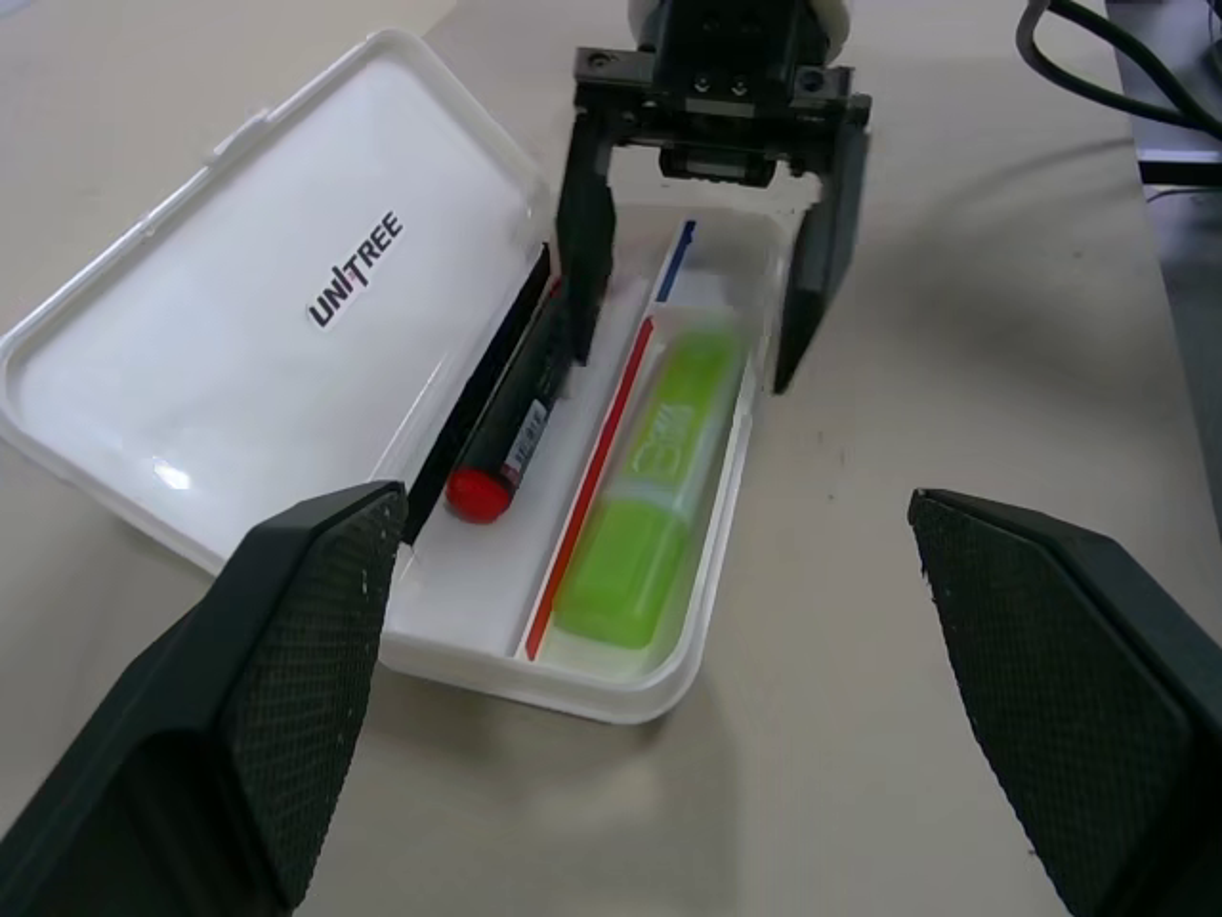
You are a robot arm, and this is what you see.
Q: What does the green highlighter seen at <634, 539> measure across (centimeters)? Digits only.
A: 2.5
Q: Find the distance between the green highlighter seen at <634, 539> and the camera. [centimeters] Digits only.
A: 19.7
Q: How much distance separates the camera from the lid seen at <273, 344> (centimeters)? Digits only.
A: 20.1
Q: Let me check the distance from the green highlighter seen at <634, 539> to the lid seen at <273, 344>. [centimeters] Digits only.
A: 11.0
